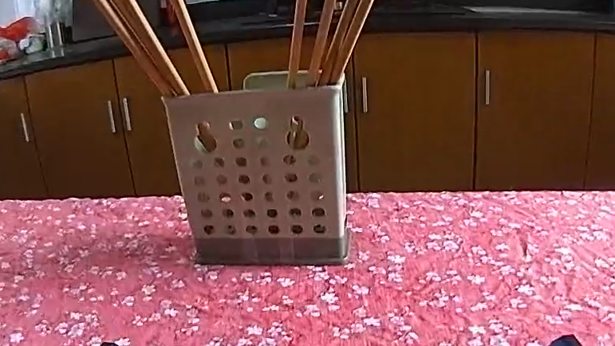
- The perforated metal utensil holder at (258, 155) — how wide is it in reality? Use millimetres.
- The estimated width of the perforated metal utensil holder at (258, 155) is 132 millimetres.
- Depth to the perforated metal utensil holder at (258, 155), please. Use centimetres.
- Measured from the camera, the perforated metal utensil holder at (258, 155) is 36.2 centimetres away.
